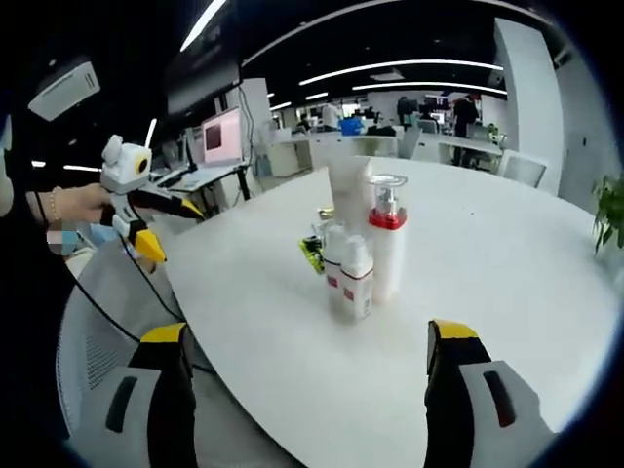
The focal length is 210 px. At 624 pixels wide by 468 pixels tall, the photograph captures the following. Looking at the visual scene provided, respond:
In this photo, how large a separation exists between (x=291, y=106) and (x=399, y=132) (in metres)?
3.40

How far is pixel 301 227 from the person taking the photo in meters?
0.50

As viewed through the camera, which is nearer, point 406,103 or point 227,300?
point 227,300

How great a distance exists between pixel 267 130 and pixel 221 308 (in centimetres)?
407.7

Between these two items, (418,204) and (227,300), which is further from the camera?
(418,204)

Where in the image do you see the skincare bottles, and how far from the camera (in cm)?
(366,256), 20.1 cm

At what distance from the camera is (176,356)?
0.06 meters

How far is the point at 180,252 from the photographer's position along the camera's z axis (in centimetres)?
49.4

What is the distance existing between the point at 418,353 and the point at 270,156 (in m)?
3.99

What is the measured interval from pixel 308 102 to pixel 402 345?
18.177 ft

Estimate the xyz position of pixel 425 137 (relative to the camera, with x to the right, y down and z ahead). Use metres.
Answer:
(1.446, -1.207, 2.061)

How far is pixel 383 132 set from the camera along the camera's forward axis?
233.3 cm

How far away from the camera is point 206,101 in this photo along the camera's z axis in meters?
0.62

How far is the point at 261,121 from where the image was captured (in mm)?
3755

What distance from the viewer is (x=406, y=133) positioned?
195.0cm

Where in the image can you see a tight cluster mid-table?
(546, 293)

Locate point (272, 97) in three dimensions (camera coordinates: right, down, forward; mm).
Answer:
(-927, -3503, 4379)

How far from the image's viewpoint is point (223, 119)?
742 millimetres

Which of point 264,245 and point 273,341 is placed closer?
point 273,341
